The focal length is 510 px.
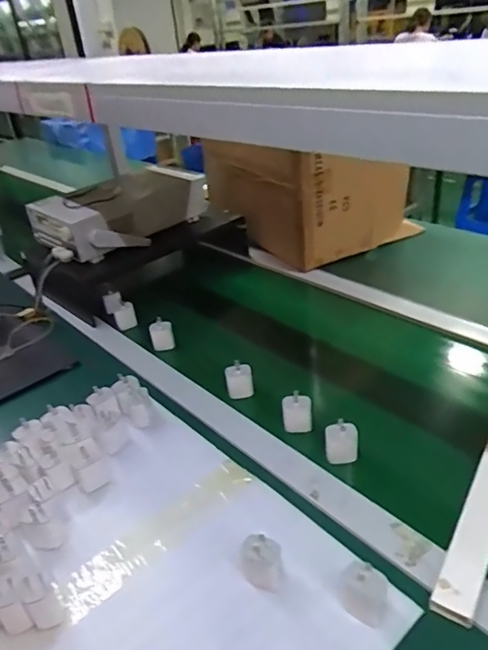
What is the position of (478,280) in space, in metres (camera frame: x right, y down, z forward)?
(0.575, -0.109, 1.253)

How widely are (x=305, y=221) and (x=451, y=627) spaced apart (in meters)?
0.82

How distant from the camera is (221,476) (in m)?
0.67

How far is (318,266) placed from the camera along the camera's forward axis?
1.18m

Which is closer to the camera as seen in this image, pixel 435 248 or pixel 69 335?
pixel 69 335

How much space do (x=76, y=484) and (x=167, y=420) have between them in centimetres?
15.3

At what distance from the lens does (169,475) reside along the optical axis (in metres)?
0.69

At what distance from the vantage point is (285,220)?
1226mm

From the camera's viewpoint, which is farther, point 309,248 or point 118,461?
point 309,248

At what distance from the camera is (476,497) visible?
588 millimetres

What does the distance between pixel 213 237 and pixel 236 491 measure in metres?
0.69

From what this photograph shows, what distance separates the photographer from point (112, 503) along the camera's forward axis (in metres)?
0.66

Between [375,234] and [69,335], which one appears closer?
[69,335]

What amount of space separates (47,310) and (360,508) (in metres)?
0.77

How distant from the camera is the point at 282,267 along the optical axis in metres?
1.23

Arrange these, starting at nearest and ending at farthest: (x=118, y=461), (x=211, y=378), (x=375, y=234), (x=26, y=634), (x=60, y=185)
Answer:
(x=26, y=634) < (x=118, y=461) < (x=211, y=378) < (x=375, y=234) < (x=60, y=185)

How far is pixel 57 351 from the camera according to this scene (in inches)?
37.44

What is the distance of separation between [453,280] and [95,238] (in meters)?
0.86

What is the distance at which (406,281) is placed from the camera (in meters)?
1.30

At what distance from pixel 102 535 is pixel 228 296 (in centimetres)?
74.0

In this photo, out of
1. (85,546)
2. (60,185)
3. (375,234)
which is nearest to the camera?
(85,546)

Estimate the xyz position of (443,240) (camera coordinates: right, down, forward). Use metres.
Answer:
(0.484, -0.205, 1.240)

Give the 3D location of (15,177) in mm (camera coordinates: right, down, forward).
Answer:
(-1037, -672, 2319)
